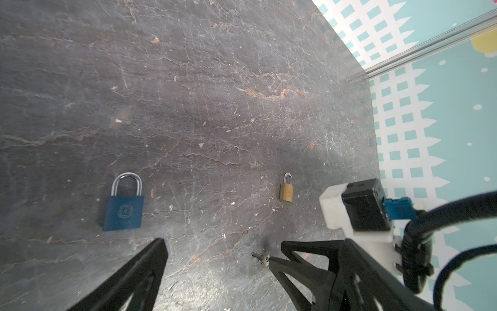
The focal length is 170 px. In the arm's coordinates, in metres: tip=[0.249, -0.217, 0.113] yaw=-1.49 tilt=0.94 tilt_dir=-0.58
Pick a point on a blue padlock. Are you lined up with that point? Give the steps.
Blue padlock: pixel (125, 207)
Where the gripper would land if lowered vertically: (181, 224)
Offset right in the picture: about -0.050 m
Offset up in the picture: about 0.018 m
Picture right, in the arm's axes = (cos(yaw), sin(yaw)) = (cos(-1.49), sin(-1.49)) = (0.081, -0.997)
Picture up, in the arm's axes = (-sin(yaw), cos(yaw)) = (0.997, 0.081)
Move = offset right * picture right + offset up * picture up = -0.050 * (0.081, -0.997) + 0.018 * (0.997, 0.081) = (0.014, 0.051) m
Goal = tip + move = (0.249, -0.217) + (0.014, 0.051) = (0.263, -0.166) m
Length of the move = sqrt(0.014^2 + 0.051^2) = 0.053 m
Lined up (within 0.02 m)? 0.053 >= 0.02, so no
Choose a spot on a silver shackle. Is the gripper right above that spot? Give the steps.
Silver shackle: pixel (128, 174)
Where the gripper would land if lowered vertically: (181, 224)
Offset right in the picture: about -0.050 m
Offset up in the picture: about 0.044 m
Picture right, in the arm's axes = (cos(yaw), sin(yaw)) = (cos(-1.49), sin(-1.49)) = (0.081, -0.997)
Picture up, in the arm's axes = (-sin(yaw), cos(yaw)) = (0.997, 0.081)
Move = offset right * picture right + offset up * picture up = -0.050 * (0.081, -0.997) + 0.044 * (0.997, 0.081) = (0.040, 0.053) m
Goal = tip + move = (0.249, -0.217) + (0.040, 0.053) = (0.289, -0.164) m
Length of the move = sqrt(0.040^2 + 0.053^2) = 0.066 m
Lined up (within 0.02 m)? 0.066 >= 0.02, so no
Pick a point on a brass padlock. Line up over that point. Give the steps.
Brass padlock: pixel (287, 188)
Where the gripper would land if lowered vertically: (181, 224)
Offset right in the picture: about 0.151 m
Offset up in the picture: about 0.035 m
Picture right, in the arm's axes = (cos(yaw), sin(yaw)) = (cos(-1.49), sin(-1.49)) = (0.081, -0.997)
Picture up, in the arm's axes = (-sin(yaw), cos(yaw)) = (0.997, 0.081)
Move = offset right * picture right + offset up * picture up = 0.151 * (0.081, -0.997) + 0.035 * (0.997, 0.081) = (0.047, -0.148) m
Goal = tip + move = (0.249, -0.217) + (0.047, -0.148) = (0.296, -0.365) m
Length of the move = sqrt(0.047^2 + (-0.148)^2) = 0.155 m
Lined up to begin with (within 0.02 m)? 0.155 >= 0.02, so no
